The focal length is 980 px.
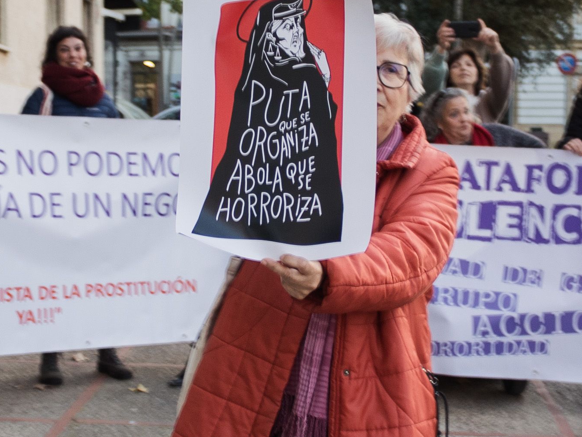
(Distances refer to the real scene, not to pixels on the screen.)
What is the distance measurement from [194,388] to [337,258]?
1.95ft

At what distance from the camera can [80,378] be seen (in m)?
5.54

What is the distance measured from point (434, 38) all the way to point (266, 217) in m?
19.7

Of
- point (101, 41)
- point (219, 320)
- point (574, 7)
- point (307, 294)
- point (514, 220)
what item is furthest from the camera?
point (574, 7)

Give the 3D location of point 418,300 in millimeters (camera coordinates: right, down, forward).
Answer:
(295, 190, 2263)

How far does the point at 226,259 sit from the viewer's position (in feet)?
18.1

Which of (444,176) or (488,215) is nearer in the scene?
(444,176)

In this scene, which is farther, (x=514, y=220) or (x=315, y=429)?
(x=514, y=220)

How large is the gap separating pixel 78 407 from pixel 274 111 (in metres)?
3.34

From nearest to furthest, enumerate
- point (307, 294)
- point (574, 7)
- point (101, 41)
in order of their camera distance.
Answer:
point (307, 294) → point (101, 41) → point (574, 7)

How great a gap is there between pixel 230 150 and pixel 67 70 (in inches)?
145

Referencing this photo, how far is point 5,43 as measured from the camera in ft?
36.7

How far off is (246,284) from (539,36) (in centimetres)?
1987

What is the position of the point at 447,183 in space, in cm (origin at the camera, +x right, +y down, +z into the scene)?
(36, -8, 225)

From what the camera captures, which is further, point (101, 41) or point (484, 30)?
point (101, 41)

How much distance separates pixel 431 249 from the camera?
210 centimetres

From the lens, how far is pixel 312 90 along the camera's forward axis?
2002mm

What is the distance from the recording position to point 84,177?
5237 mm

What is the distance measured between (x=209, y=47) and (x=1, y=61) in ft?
31.5

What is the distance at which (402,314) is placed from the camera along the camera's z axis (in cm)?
218

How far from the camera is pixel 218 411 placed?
2.23 metres

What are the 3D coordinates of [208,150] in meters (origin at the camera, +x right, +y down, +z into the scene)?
(-0.17, -0.14, 2.07)

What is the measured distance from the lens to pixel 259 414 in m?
2.19
